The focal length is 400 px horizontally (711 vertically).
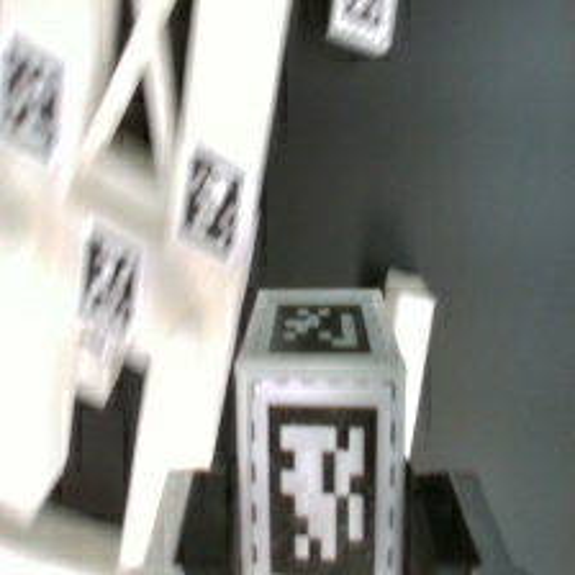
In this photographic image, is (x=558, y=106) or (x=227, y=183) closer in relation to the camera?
(x=227, y=183)

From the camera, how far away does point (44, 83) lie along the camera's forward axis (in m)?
0.15

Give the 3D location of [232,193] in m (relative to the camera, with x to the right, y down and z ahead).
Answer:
(-0.024, -0.020, 0.163)

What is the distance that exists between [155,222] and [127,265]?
0.01 m

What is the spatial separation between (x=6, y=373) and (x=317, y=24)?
189mm

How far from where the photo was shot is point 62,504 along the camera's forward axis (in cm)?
29.4

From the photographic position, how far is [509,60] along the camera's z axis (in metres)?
0.25

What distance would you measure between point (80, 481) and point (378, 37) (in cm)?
26.1

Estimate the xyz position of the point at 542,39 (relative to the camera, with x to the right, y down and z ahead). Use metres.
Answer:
(0.152, -0.083, 0.246)

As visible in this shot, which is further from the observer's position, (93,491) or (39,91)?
(93,491)

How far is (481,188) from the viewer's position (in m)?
0.26

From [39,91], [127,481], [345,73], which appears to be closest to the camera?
[39,91]

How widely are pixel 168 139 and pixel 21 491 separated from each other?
0.367 ft

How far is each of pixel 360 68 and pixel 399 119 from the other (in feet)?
0.10

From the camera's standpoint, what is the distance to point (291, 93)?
251 millimetres

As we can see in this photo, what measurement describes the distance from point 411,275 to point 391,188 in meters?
0.04

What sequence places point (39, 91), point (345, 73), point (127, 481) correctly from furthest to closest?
point (127, 481) → point (345, 73) → point (39, 91)

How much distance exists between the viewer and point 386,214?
0.860ft

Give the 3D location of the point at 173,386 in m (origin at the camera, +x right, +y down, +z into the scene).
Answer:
(-0.051, 0.025, 0.174)

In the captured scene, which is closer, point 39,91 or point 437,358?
point 39,91

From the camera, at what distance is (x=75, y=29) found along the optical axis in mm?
155

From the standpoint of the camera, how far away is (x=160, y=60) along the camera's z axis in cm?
16.5

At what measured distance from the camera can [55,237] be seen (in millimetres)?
163
